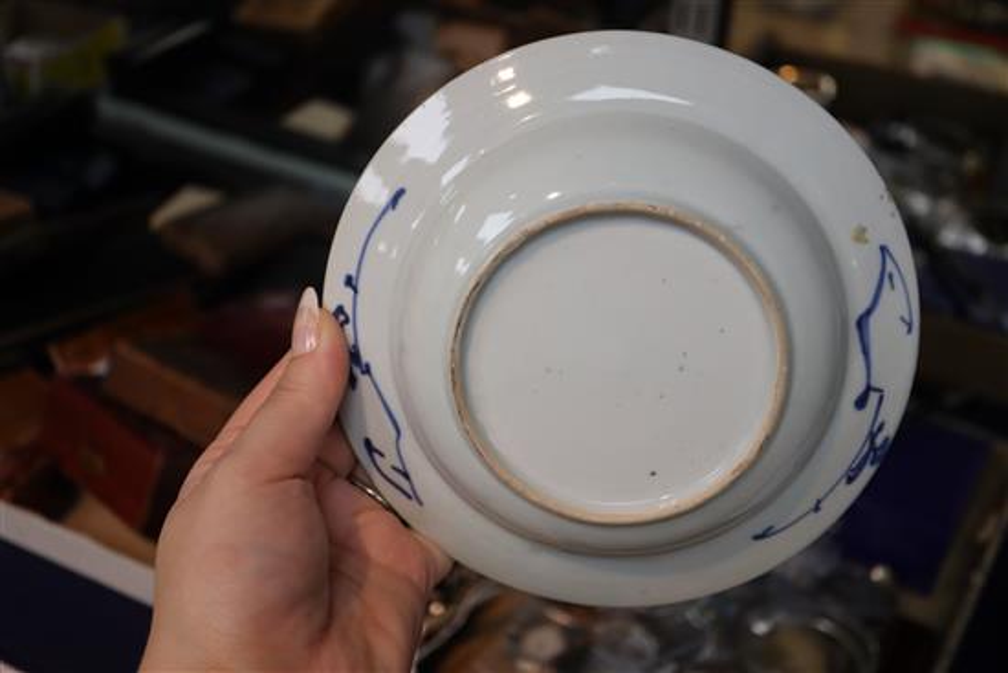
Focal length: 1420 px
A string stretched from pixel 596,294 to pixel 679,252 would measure 3 cm.
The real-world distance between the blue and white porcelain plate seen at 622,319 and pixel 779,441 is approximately 7 cm.
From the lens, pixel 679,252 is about 50 cm away.
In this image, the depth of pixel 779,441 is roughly 51 cm.
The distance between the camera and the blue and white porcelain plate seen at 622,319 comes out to 50 cm.
